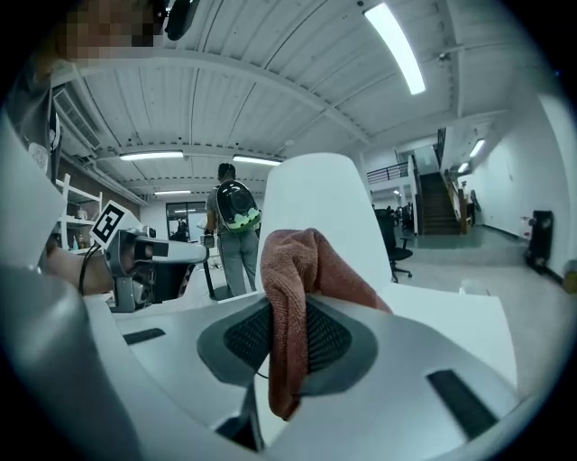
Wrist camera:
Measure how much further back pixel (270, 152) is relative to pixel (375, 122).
3.9 feet.
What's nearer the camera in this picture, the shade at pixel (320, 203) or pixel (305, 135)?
The shade at pixel (320, 203).
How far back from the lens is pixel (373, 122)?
6.7 feet.
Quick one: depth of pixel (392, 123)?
6.5 feet.
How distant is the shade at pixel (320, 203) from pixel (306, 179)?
0.1 feet.
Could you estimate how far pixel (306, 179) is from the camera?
0.5 feet.
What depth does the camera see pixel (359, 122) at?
6.9 feet.
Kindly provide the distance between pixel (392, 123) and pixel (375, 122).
1.4 feet.
